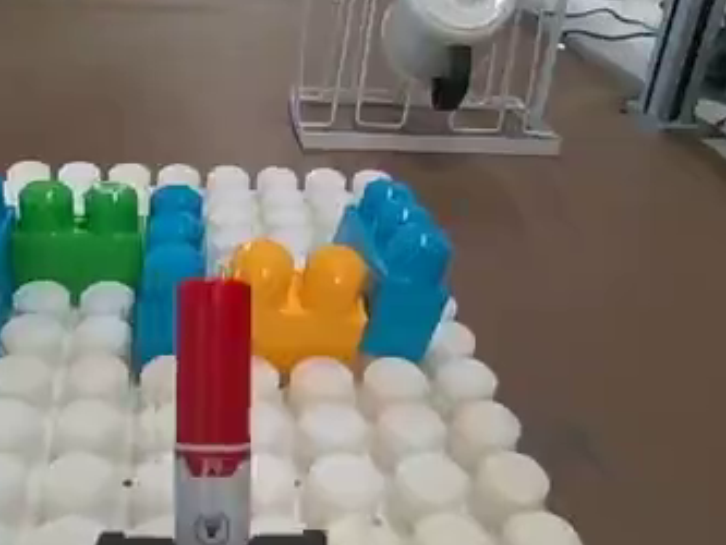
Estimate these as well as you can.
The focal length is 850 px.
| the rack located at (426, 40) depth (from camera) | 67.0 centimeters |
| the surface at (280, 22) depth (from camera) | 111.7 centimeters |
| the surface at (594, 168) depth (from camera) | 73.9 centimeters |
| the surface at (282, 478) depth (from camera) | 29.5 centimeters |
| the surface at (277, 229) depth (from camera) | 48.5 centimeters |
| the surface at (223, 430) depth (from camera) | 12.9 centimeters |
